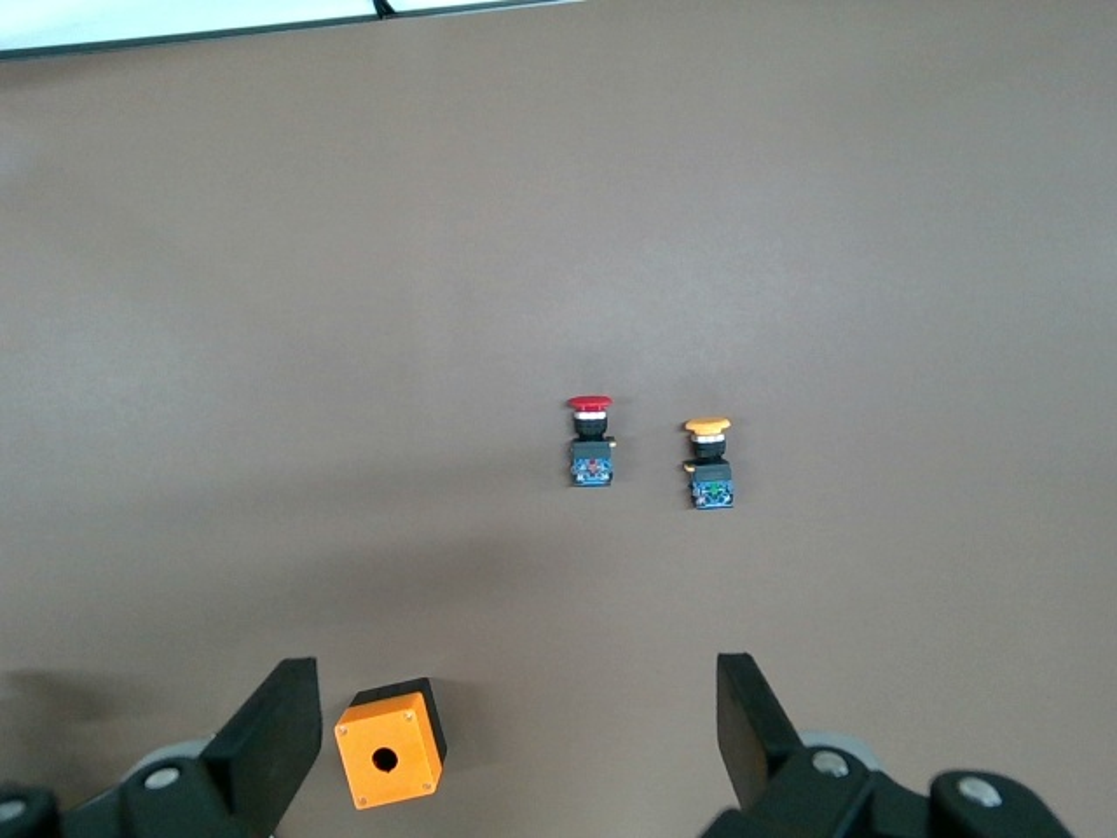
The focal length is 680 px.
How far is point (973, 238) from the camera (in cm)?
59.7
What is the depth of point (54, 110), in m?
0.595
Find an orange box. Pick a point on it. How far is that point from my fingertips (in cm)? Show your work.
Where the fingertips would meet: at (518, 667), depth ≈ 16.4 cm
Orange box: at (390, 737), depth ≈ 57.3 cm
Ahead = object depth − fingertip depth = 57.3 − 16.4 = 40.9 cm
Right of the fingertips ≈ -13.7 cm
Down from the fingertips ≈ 21.0 cm
Distance = √(ahead² + right² + down²) = √(40.9² + (-13.7)² + 21.0²) = 48.0 cm
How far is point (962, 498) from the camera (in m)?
0.616
